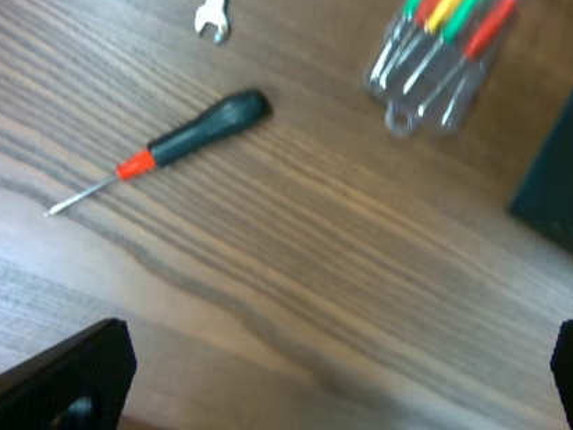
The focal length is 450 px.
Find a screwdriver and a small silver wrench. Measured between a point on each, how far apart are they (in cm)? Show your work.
Screwdriver: pixel (237, 112), depth ~ 27.0 cm
Small silver wrench: pixel (212, 11), depth ~ 27.7 cm
Difference across the image ~ 6.5 cm
Depth difference = 27.7 - 27.0 = 0.7 cm
Distance = sqrt(difference across the image**2 + depth difference**2) = sqrt(6.5**2 + 0.7**2) = 6.5 cm
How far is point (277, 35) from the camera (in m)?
0.289
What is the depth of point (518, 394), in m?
0.346
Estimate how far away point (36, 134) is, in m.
0.268
